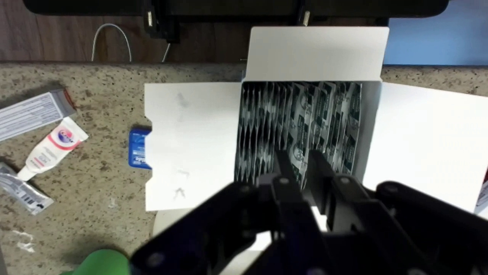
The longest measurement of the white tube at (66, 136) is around 4.1 inches.
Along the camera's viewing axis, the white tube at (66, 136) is 14.1 inches out.
